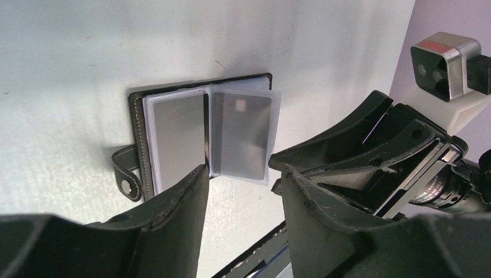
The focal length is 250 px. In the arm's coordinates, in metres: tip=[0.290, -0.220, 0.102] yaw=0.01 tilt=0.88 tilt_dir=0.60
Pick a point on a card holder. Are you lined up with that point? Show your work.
Card holder: at (205, 121)
Where the gripper would land, going straight down: (166, 129)
Gap right in the image ~ 0.038 m
Gap up in the image ~ -0.003 m
Image right, in the arm's axes = (cos(yaw), sin(yaw)) = (cos(0.01), sin(0.01)) = (1.000, 0.010)
Image up, in the arm's axes = (-sin(yaw), cos(yaw)) = (-0.010, 1.000)
Move = gap right * image right + gap up * image up = 0.038 * (1.000, 0.010) + (-0.003) * (-0.010, 1.000) = (0.038, -0.003) m
Goal = tip + move = (0.290, -0.220) + (0.038, -0.003) = (0.328, -0.223) m
Distance to move = sqrt(0.038**2 + (-0.003)**2) = 0.038 m
Lined up (within 0.02 m)? 0.038 >= 0.02, so no
